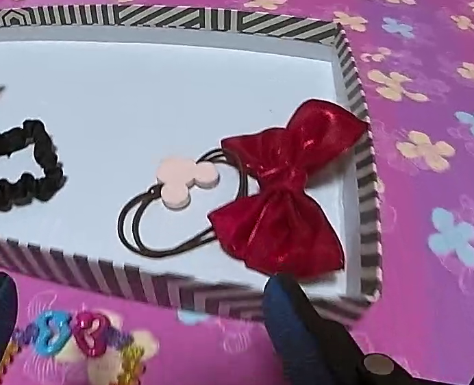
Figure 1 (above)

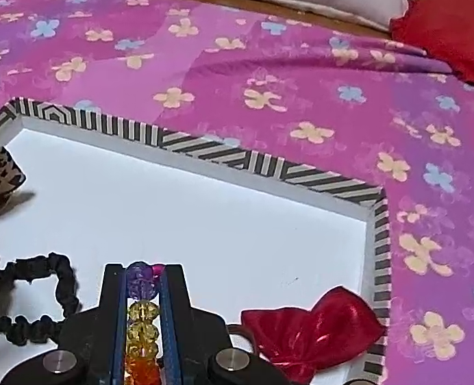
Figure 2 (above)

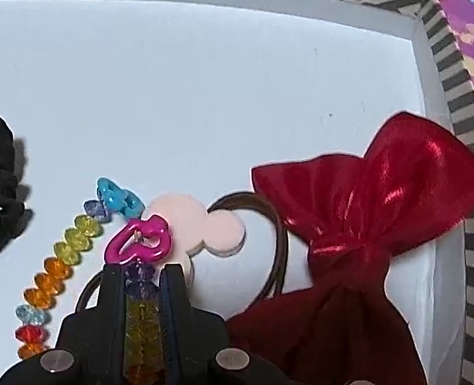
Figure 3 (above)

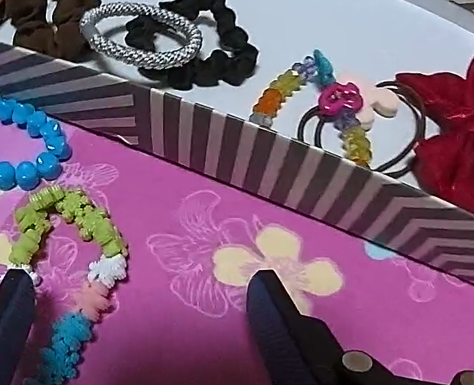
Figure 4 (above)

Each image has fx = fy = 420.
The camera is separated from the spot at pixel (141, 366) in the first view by 172 mm.
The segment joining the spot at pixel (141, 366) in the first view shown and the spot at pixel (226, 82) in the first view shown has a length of 208 mm.
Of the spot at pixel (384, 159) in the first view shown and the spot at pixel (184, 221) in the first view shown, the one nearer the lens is the spot at pixel (184, 221) in the first view shown.
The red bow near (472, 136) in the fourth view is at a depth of 180 mm.
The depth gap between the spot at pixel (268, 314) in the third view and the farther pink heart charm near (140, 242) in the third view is 21 mm.
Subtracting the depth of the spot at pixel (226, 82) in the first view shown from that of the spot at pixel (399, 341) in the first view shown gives -115 mm.
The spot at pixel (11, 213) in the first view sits 217 mm from the camera.
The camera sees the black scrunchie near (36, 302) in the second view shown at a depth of 240 mm.
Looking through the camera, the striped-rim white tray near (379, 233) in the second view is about 292 mm away.
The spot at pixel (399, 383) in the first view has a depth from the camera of 76 mm.
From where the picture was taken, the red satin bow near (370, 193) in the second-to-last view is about 137 mm away.
